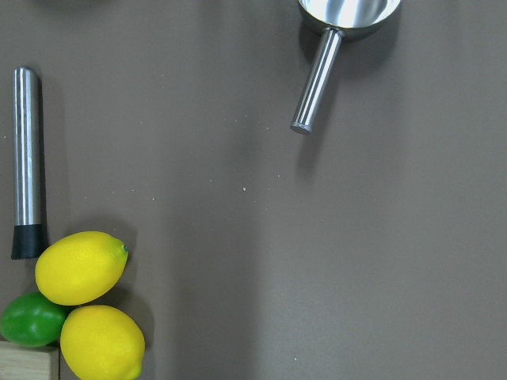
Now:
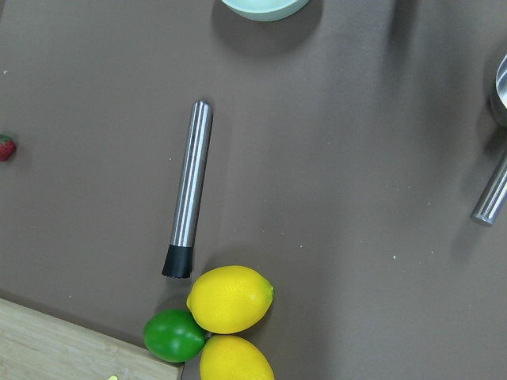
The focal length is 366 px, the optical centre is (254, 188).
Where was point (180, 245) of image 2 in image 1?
[25, 223]
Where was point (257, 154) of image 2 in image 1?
[93, 113]
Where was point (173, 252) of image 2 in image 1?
[19, 232]
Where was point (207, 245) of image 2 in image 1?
[60, 219]
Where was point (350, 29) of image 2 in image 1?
out of view
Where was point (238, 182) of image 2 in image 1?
[79, 146]
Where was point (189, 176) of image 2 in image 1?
[22, 149]
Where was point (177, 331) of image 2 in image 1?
[32, 313]
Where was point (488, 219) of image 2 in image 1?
[305, 126]
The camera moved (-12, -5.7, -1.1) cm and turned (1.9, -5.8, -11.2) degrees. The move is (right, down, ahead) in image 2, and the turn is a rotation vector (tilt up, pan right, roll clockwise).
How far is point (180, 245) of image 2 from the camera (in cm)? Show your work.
In image 1: (25, 223)
Lens distortion: small
Without the rotation = (25, 223) rotated by (-1.9, 5.8, 11.2) degrees = (70, 194)
Disparity in x = 70 - 180 = -110 px
Pixels from centre = 70 - 254 = -184 px
Depth = (focal length * move right - pixels from centre * move ahead) / disparity = (366 * (-12) - (-184) * (-1.1)) / (-110) = (-4392 - 202.4) / (-110) = -4594.4 / (-110) = 41.8 cm
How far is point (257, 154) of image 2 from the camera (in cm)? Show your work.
In image 1: (93, 113)
Lens distortion: small
Without the rotation = (93, 113) rotated by (-1.9, 5.8, 11.2) degrees = (152, 103)
Disparity in x = 152 - 257 = -105 px
Pixels from centre = 152 - 254 = -102 px
Depth = (focal length * move right - pixels from centre * move ahead) / disparity = (366 * (-12) - (-102) * (-1.1)) / (-105) = (-4392 - 112.2) / (-105) = -4504.2 / (-105) = 42.9 cm
